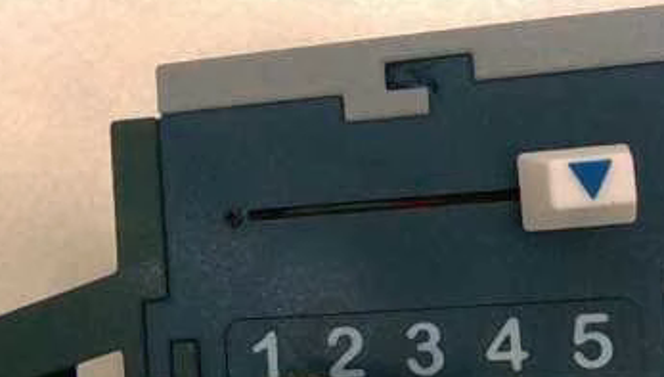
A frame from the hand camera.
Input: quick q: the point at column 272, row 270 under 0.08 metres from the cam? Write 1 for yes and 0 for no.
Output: 0
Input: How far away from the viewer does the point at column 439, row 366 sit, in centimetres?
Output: It's about 15.3 centimetres away.
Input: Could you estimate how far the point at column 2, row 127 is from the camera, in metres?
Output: About 0.255 metres.
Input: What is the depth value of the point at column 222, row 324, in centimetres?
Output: Depth: 15.7 centimetres.
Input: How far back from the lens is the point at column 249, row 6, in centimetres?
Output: Close to 25.2 centimetres.
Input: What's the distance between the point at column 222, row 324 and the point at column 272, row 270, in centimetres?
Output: About 1.4 centimetres.
